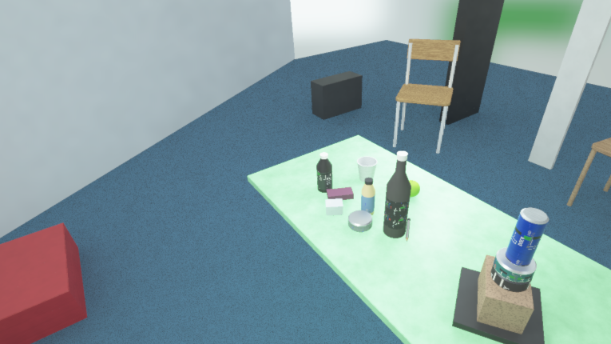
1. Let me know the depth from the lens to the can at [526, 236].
approximately 70.3 centimeters
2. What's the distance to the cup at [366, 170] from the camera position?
approximately 136.1 centimeters
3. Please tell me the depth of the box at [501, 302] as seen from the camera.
approximately 76.1 centimeters
